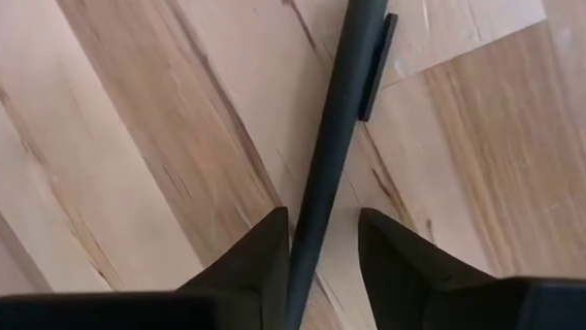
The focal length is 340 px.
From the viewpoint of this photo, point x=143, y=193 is 13 centimeters away.
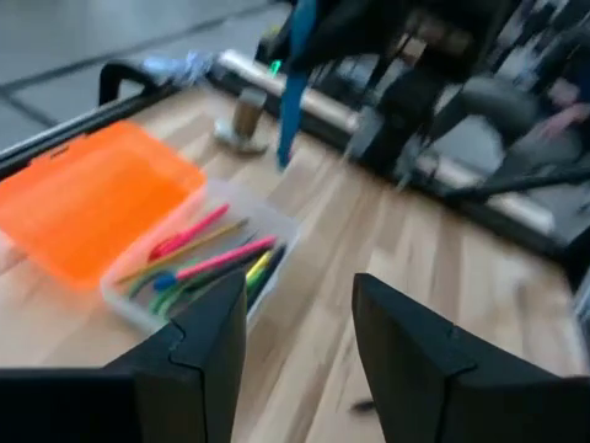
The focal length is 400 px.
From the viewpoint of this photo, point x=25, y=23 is 236 centimeters away.
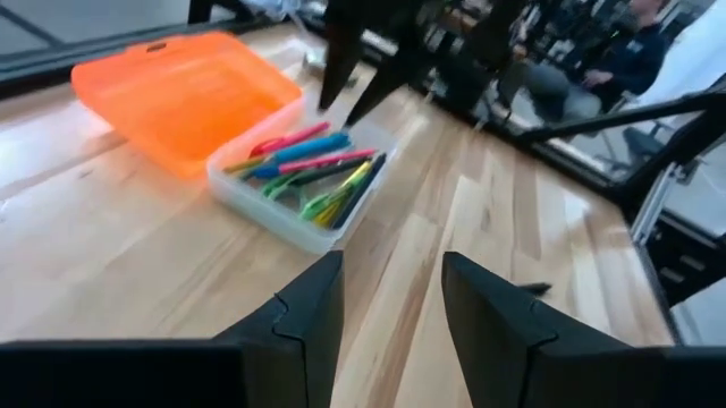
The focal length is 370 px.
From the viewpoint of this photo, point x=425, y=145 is 57 centimeters away.
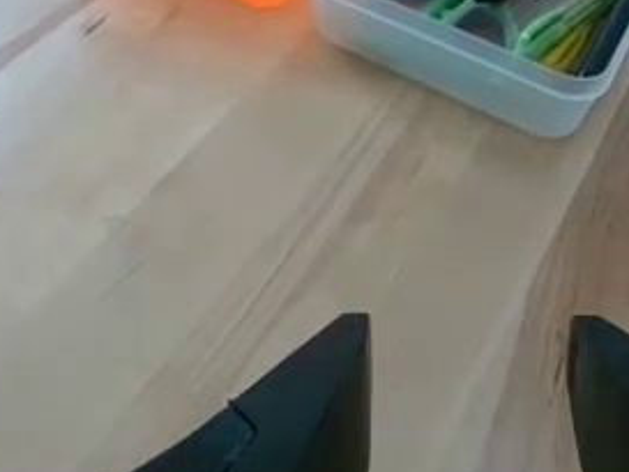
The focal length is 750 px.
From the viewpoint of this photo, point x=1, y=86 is 31 centimeters away.
